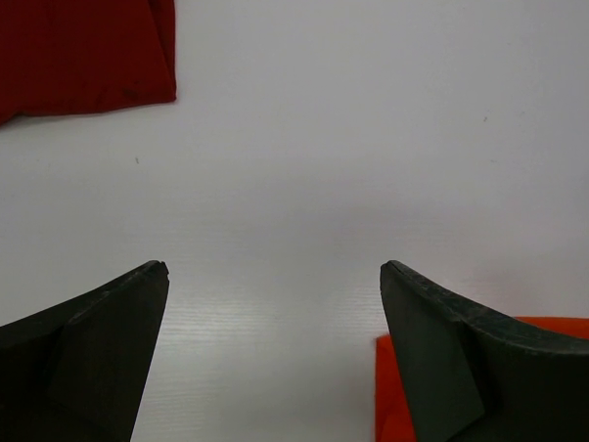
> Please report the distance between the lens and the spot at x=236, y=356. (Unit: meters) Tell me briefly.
Close to 0.316 meters.
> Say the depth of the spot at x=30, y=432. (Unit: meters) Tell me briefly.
0.072 meters or so.
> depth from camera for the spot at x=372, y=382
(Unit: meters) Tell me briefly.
Its depth is about 0.318 meters.
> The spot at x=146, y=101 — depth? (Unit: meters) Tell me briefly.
Roughly 0.380 meters.
